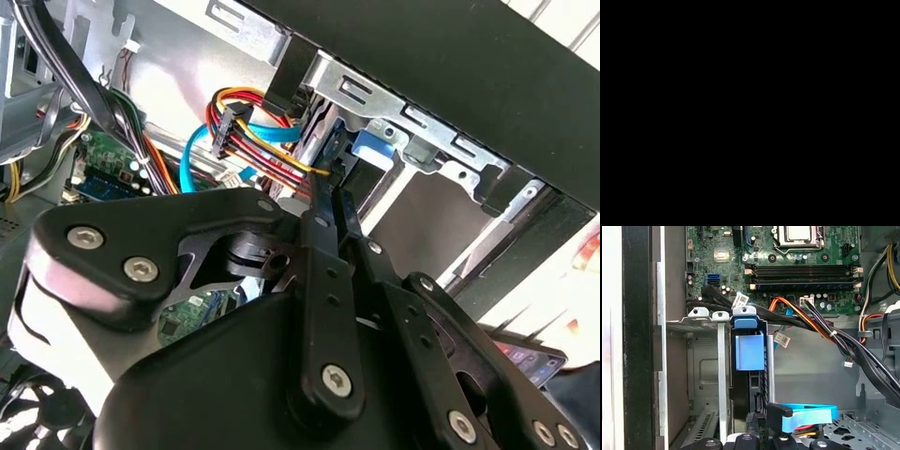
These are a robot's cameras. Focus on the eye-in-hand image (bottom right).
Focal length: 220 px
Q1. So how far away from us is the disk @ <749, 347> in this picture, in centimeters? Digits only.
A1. 16.2

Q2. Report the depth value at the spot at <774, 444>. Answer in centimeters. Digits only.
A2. 11.2

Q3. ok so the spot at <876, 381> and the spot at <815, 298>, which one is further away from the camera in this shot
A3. spot at <815, 298>

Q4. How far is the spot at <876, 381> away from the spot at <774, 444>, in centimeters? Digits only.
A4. 14.1

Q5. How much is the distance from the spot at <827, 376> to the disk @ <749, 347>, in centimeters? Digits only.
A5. 20.3

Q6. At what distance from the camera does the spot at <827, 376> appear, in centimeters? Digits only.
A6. 32.3

